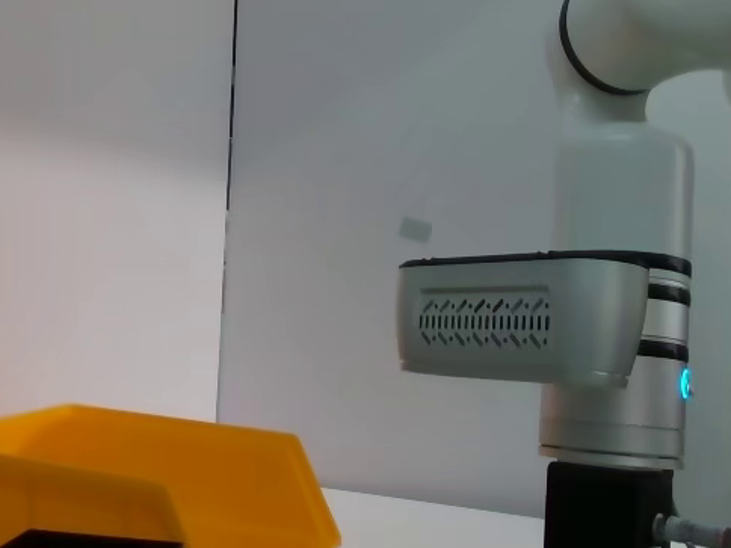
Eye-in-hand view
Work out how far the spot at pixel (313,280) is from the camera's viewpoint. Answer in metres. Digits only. 0.924
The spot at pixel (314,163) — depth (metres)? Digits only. 0.924
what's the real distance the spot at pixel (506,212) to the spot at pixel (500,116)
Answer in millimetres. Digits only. 91
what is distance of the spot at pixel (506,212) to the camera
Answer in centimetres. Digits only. 87.9
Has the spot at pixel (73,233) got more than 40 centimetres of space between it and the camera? Yes
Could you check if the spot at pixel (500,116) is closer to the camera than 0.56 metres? No
